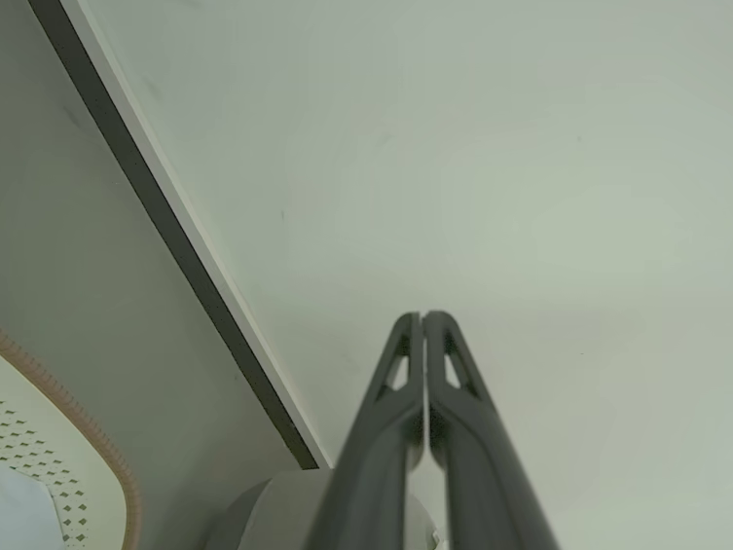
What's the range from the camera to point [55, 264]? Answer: 584 millimeters
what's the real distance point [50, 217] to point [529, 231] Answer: 598 millimeters
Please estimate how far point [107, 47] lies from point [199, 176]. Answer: 184 millimeters
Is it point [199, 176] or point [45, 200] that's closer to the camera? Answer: point [45, 200]
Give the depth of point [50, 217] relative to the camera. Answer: 585 millimeters
